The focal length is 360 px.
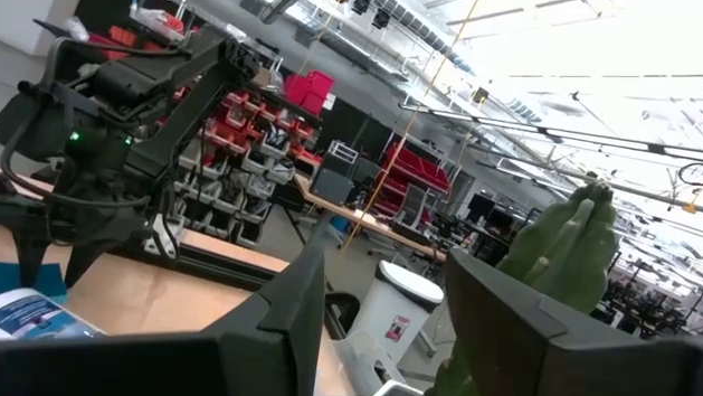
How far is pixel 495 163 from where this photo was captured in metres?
4.937

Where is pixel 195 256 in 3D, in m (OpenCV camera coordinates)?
(-0.268, 0.101, 0.615)

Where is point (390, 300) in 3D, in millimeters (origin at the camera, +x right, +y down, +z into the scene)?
(217, 567, 1991)

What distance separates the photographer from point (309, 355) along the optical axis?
0.079 metres

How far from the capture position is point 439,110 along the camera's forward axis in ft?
16.086

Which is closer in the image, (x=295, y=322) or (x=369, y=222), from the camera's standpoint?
(x=295, y=322)

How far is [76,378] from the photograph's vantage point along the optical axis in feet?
0.115

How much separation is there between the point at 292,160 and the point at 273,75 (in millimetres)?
508

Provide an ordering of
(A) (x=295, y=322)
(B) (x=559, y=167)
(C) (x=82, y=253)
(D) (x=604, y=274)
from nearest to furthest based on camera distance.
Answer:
(A) (x=295, y=322) < (D) (x=604, y=274) < (C) (x=82, y=253) < (B) (x=559, y=167)

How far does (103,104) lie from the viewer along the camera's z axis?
38.4 centimetres

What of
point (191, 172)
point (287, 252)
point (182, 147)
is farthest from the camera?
point (287, 252)

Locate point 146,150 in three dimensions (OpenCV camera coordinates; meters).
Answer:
(-0.294, -0.068, 0.516)

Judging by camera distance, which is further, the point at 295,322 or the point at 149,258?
the point at 149,258

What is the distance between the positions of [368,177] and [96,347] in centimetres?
262.0

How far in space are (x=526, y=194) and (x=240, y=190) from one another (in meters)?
4.254

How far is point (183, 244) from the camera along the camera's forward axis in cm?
63.4

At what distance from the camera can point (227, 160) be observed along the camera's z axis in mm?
2070

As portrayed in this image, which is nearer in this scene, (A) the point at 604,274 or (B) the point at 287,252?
(A) the point at 604,274

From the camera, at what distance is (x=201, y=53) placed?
498 mm

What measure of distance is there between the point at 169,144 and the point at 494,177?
195.24 inches

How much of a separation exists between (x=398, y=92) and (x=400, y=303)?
11.629 ft

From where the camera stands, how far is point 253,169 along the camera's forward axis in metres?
2.037

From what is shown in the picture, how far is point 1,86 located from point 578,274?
460.0cm
